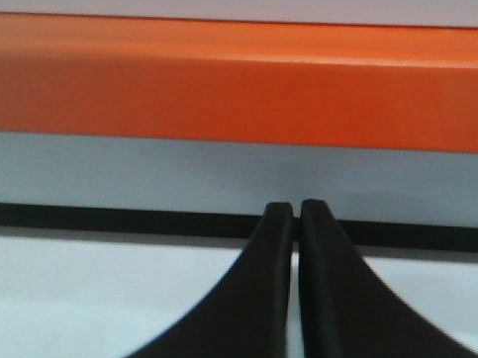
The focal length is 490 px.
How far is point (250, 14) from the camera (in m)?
0.11
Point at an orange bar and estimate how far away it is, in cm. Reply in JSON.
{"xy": [446, 89], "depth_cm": 10.1}
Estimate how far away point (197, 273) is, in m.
0.14
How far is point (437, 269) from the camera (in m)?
0.14
